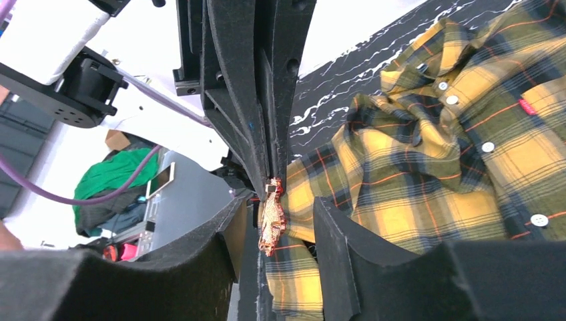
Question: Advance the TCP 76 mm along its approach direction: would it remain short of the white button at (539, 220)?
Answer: no

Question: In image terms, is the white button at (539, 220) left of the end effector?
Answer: no

